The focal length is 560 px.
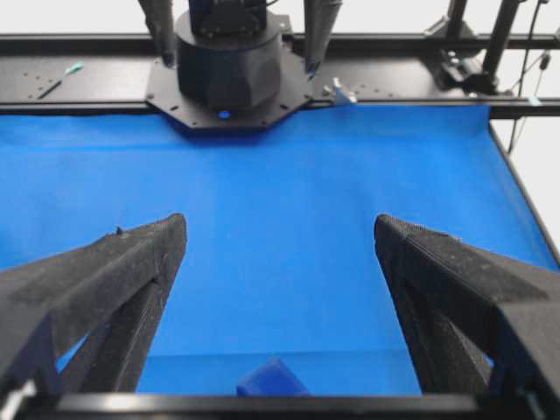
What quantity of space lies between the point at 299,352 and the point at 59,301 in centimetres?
36.1

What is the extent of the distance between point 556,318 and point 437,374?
0.041m

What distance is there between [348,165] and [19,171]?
0.347m

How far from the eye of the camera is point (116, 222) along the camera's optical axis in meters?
0.532

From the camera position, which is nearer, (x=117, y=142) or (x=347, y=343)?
(x=347, y=343)

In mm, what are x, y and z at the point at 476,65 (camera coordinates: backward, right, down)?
(-741, 275, -189)

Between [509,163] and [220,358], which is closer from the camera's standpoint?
[220,358]

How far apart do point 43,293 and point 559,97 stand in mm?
714

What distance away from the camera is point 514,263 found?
0.113 metres

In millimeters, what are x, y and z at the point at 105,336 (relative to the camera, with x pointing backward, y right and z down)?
(-133, -40, 31)

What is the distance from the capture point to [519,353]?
87 millimetres

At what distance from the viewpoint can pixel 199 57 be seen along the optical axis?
59.0 cm

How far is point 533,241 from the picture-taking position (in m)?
0.530

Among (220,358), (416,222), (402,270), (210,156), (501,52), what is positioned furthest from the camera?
(501,52)

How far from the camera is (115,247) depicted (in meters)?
0.128

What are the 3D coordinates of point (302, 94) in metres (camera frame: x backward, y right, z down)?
(-0.651, 0.037, -0.131)

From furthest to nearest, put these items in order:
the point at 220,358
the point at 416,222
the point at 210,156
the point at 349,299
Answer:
1. the point at 210,156
2. the point at 416,222
3. the point at 349,299
4. the point at 220,358

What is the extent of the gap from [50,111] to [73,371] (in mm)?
568

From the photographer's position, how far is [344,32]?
785 mm

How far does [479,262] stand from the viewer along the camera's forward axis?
0.113 metres

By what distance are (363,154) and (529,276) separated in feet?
1.705

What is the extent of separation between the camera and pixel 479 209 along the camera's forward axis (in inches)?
22.00

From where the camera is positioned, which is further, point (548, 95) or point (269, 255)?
point (548, 95)
